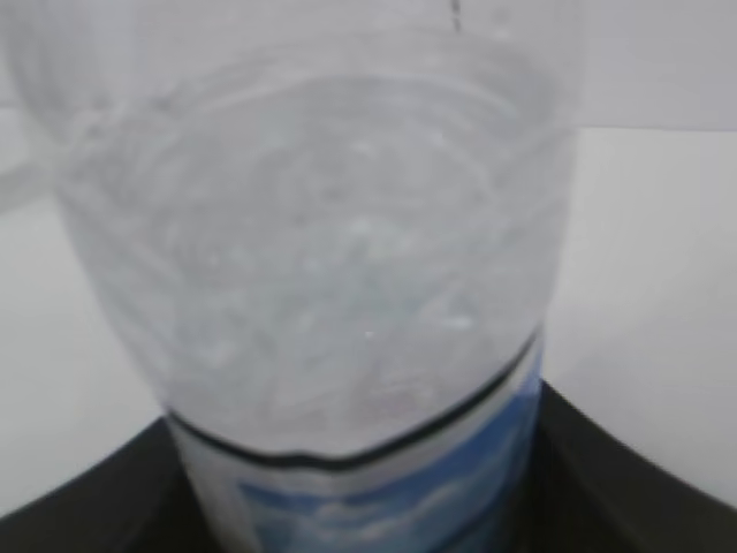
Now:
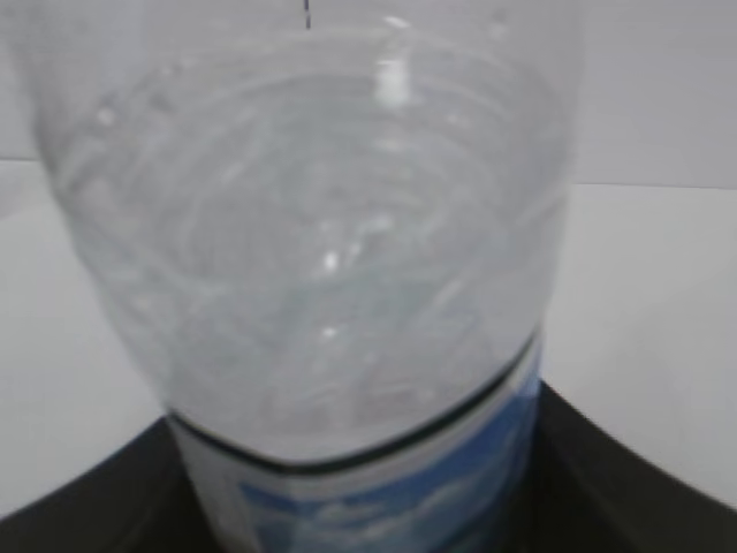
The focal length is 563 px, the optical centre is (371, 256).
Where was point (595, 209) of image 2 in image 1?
out of view
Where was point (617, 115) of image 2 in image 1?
out of view
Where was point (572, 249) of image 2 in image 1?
out of view
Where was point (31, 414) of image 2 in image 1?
[94, 413]
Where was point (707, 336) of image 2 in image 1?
out of view
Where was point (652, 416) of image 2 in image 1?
out of view
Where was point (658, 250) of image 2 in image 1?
out of view
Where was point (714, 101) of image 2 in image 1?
out of view
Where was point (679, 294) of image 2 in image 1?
out of view
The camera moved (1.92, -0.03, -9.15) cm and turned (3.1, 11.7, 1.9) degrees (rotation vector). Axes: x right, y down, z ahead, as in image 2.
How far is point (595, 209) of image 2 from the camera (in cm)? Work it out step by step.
In image 1: out of view, so can't triangulate
Depth by eye ≈ 43.7 cm
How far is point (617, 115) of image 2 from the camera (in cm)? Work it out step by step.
In image 1: out of view, so can't triangulate
Depth by eye ≈ 42.8 cm
